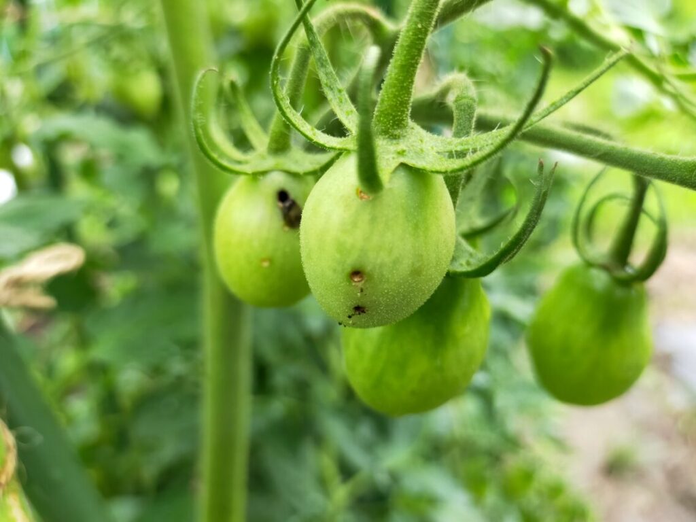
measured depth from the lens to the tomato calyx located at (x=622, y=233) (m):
0.258
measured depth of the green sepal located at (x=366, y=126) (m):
0.156
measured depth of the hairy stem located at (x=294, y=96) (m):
0.203
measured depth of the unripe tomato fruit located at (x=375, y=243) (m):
0.170
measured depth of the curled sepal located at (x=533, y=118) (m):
0.169
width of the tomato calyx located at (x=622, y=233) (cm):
2.4
